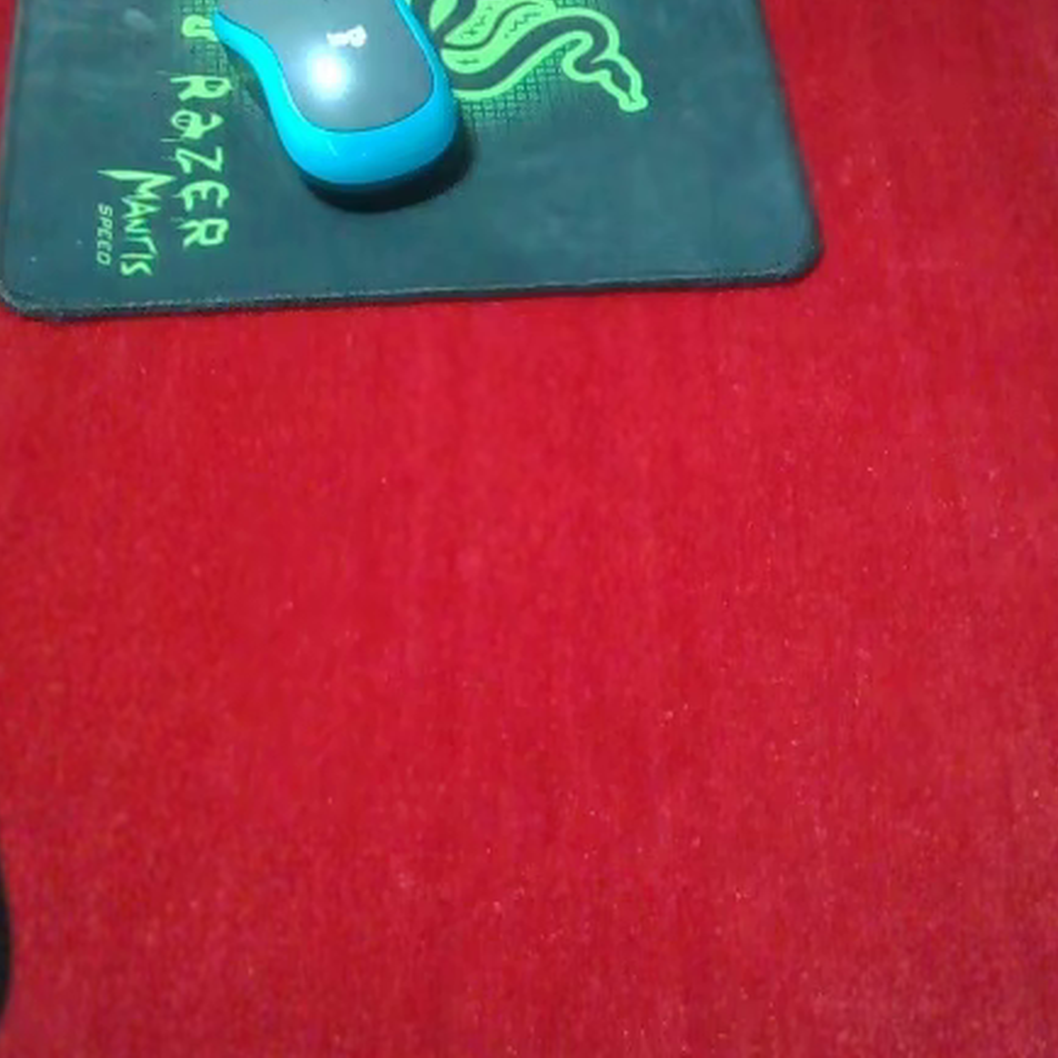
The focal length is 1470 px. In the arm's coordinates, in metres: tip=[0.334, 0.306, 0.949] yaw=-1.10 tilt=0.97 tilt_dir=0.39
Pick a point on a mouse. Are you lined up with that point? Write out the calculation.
Mouse: pixel (342, 59)
Where the gripper would land, going straight down: below the image
Error right in the image ≈ -0.041 m
Error up in the image ≈ 0.294 m
Image right, in the arm's axes = (cos(yaw), sin(yaw)) = (cos(-1.10), sin(-1.10)) = (0.454, -0.891)
Image up, in the arm's axes = (-sin(yaw), cos(yaw)) = (0.891, 0.454)
Move = error right · image right + error up · image up = -0.041 · (0.454, -0.891) + 0.294 · (0.891, 0.454) = (0.243, 0.170) m
Goal = tip + move = (0.334, 0.306) + (0.243, 0.170) = (0.577, 0.476) m
Distance to move = √(0.243² + 0.170²) = 0.297 m
Lined up (within 0.02 m)? 0.297 ≥ 0.02, so no
